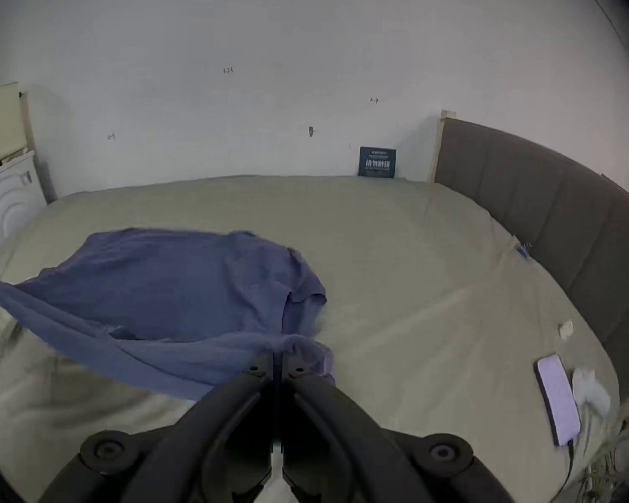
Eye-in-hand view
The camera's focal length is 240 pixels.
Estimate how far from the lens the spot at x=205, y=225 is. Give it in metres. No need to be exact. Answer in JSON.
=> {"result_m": 0.57}
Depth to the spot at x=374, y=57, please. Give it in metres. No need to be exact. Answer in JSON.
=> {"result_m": 0.78}
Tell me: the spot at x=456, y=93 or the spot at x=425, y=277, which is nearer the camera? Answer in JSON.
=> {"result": "spot at x=425, y=277"}
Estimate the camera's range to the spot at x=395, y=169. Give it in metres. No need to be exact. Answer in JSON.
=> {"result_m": 1.07}
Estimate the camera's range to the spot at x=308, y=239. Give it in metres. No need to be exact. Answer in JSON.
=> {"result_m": 0.53}
